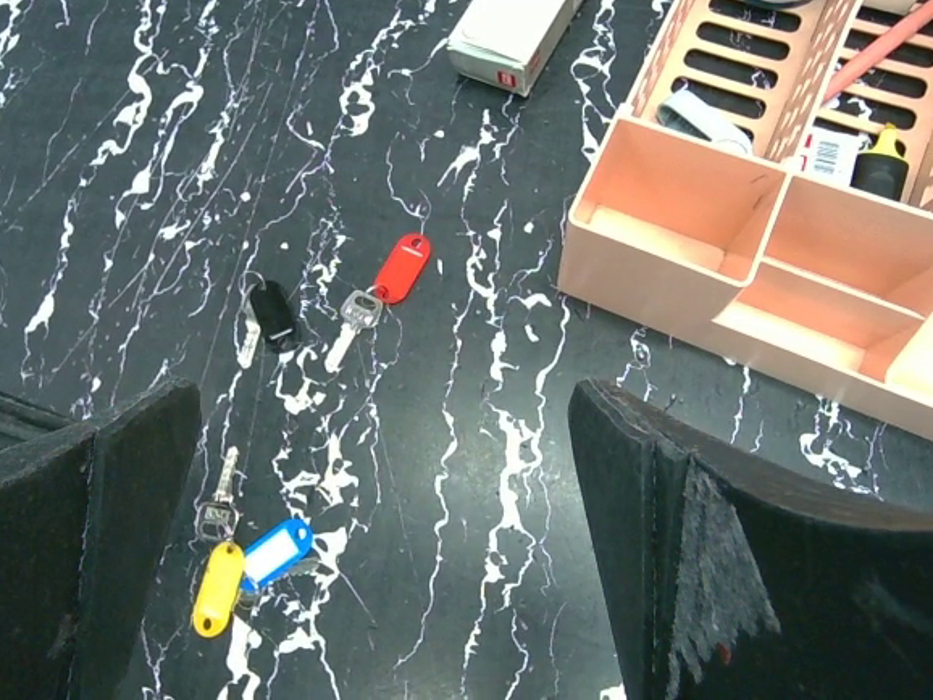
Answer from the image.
In the approach direction, what's the distance between the fingertips and the red key @ (x=410, y=252)? I need it in inches. Answer in a sentence. The red key @ (x=410, y=252) lies ahead of the gripper tips, along the gripper axis, by 8 inches.
What distance is the yellow key @ (x=225, y=571) from the robot's fingertips? I need it in inches. Answer in a sentence. The gap from the gripper tips to the yellow key @ (x=225, y=571) is around 10 inches.
